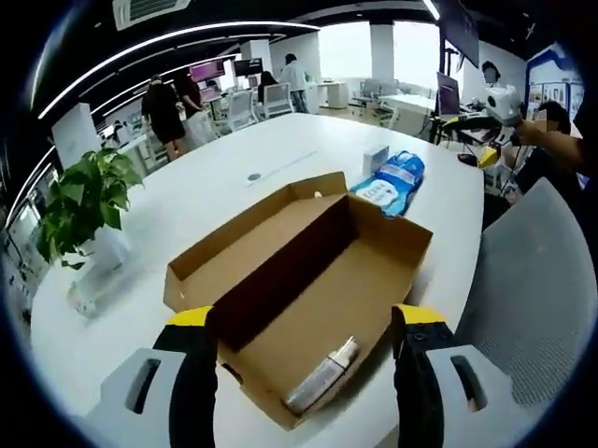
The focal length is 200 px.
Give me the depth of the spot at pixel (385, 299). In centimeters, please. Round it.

That's 26 cm.

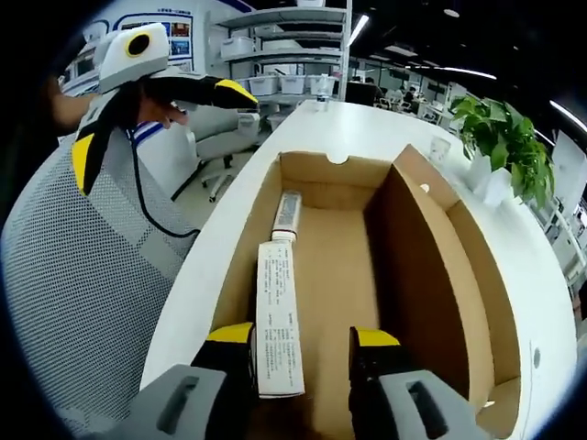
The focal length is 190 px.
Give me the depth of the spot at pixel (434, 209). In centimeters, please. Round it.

That's 21 cm.

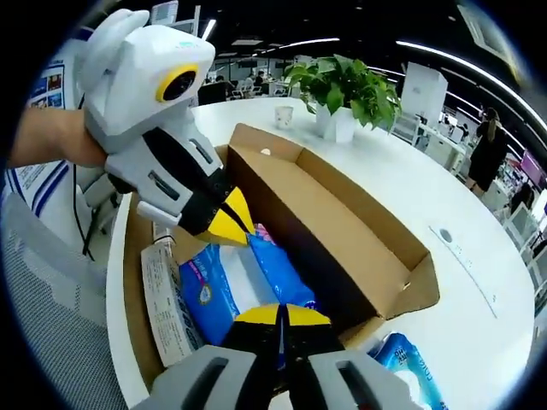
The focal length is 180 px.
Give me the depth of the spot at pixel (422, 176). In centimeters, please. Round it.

That's 46 cm.

